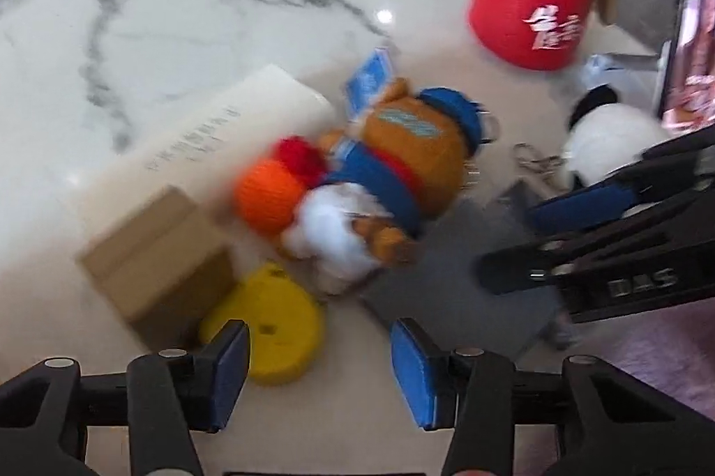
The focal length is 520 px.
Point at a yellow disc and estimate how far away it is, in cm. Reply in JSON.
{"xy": [268, 326], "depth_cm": 24.2}
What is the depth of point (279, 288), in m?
0.252
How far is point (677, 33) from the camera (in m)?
0.262
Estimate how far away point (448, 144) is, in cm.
26.8
